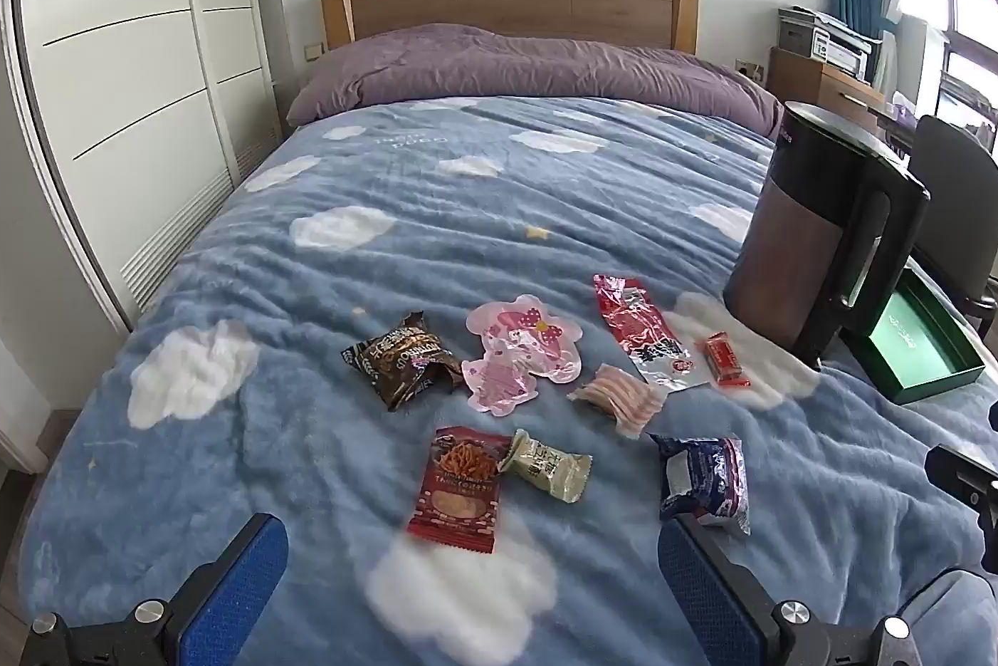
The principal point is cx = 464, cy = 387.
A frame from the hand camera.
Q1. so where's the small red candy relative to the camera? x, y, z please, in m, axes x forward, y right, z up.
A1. [0.343, 0.229, 0.030]

